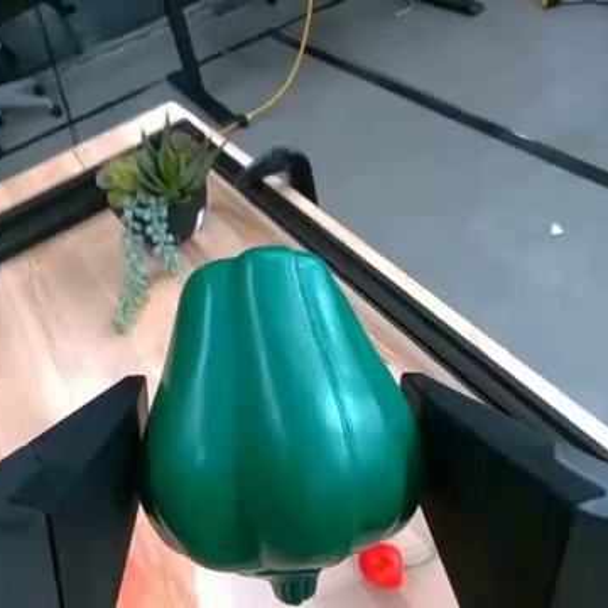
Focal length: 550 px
The red cherry located at (380, 564) is how far from the green toy pepper located at (282, 448)? Round it. I get 11in.
Next: the red cherry or the green toy pepper, which is closer to the camera? Going with the green toy pepper.
